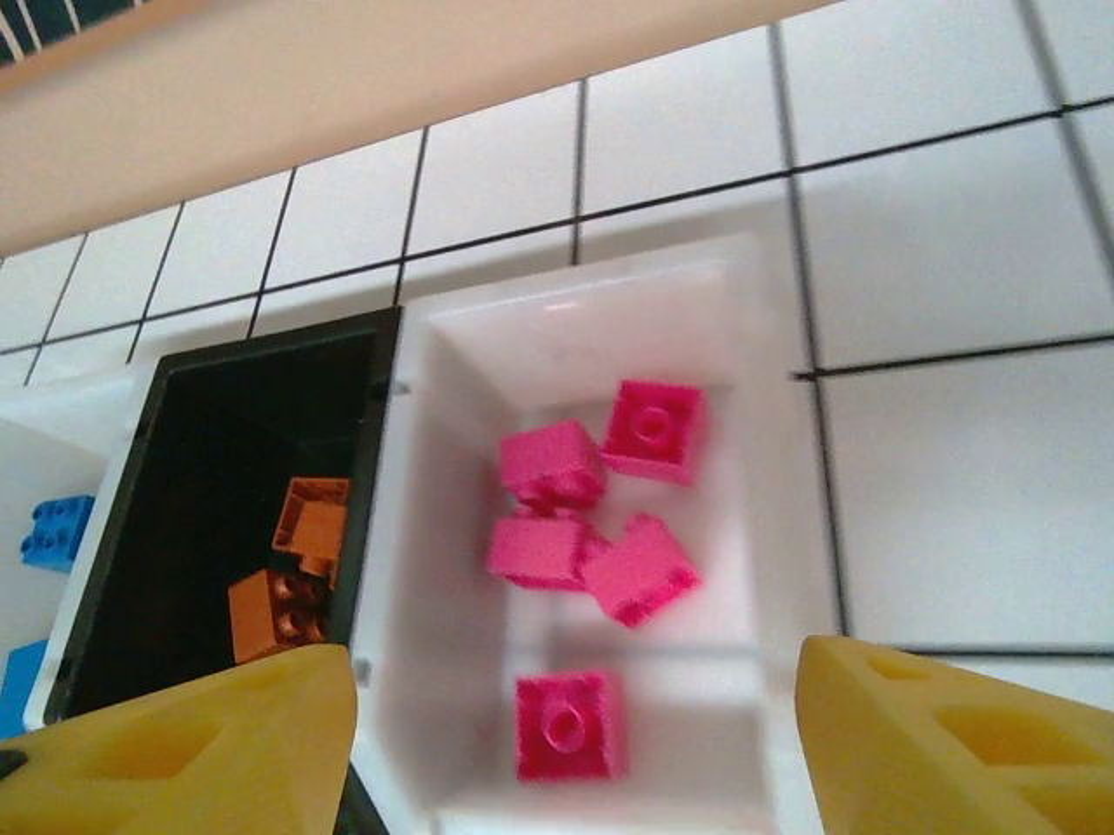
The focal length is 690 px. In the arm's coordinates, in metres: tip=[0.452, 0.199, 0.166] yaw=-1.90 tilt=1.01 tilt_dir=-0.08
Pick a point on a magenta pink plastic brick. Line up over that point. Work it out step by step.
Magenta pink plastic brick: pixel (570, 717)
Going straight down, the gripper lands at: (747, 744)
Offset right in the image ~ -0.052 m
Offset up in the image ~ 0.009 m
Image right, in the arm's axes = (cos(yaw), sin(yaw)) = (cos(-1.90), sin(-1.90)) = (-0.323, -0.946)
Image up, in the arm's axes = (-sin(yaw), cos(yaw)) = (0.946, -0.323)
Move = offset right * image right + offset up * image up = -0.052 * (-0.323, -0.946) + 0.009 * (0.946, -0.323) = (0.025, 0.046) m
New position = tip + move = (0.452, 0.199) + (0.025, 0.046) = (0.477, 0.245) m
Distance to move = sqrt(0.025**2 + 0.046**2) = 0.052 m
Already lined up (within 0.02 m)? 0.052 >= 0.02, so no
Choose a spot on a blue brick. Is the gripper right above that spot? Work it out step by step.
Blue brick: pixel (53, 543)
Going straight down, the gripper lands at: (747, 744)
Offset right in the image ~ -0.301 m
Offset up in the image ~ 0.093 m
Image right, in the arm's axes = (cos(yaw), sin(yaw)) = (cos(-1.90), sin(-1.90)) = (-0.323, -0.946)
Image up, in the arm's axes = (-sin(yaw), cos(yaw)) = (0.946, -0.323)
Move = offset right * image right + offset up * image up = -0.301 * (-0.323, -0.946) + 0.093 * (0.946, -0.323) = (0.185, 0.255) m
New position = tip + move = (0.452, 0.199) + (0.185, 0.255) = (0.637, 0.454) m
Distance to move = sqrt(0.185**2 + 0.255**2) = 0.315 m
Lined up (within 0.02 m)? 0.315 >= 0.02, so no
